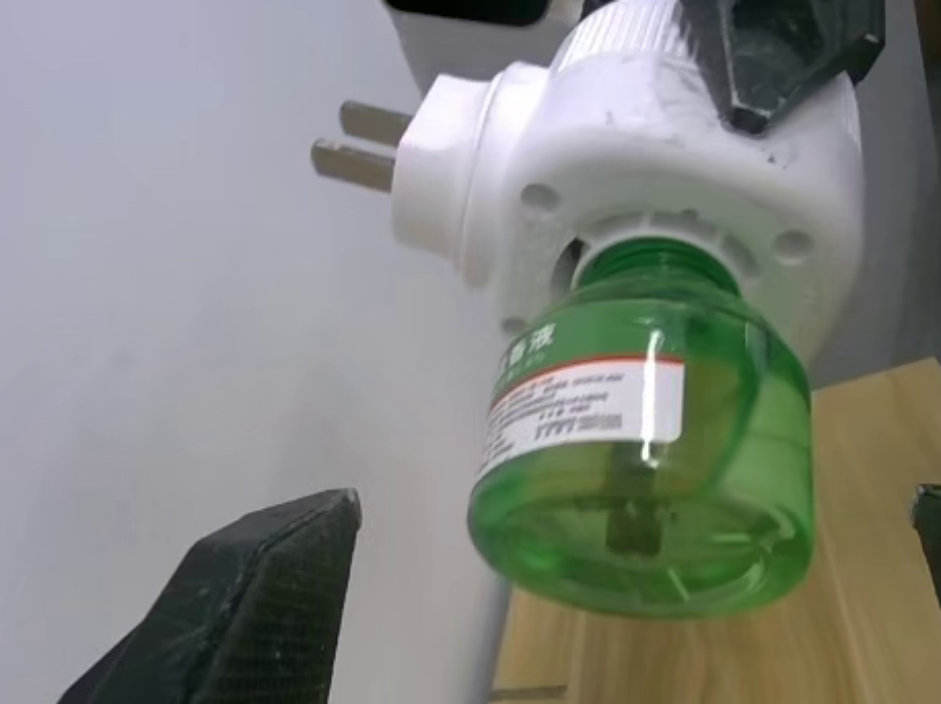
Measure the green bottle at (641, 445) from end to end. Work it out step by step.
Physical size: about 5.2 cm
Endpoints: (641, 239), (641, 616)
Size in pixels = 616 - 239 = 377 px
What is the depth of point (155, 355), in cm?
31.9
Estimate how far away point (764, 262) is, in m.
0.116
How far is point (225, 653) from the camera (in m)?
0.065
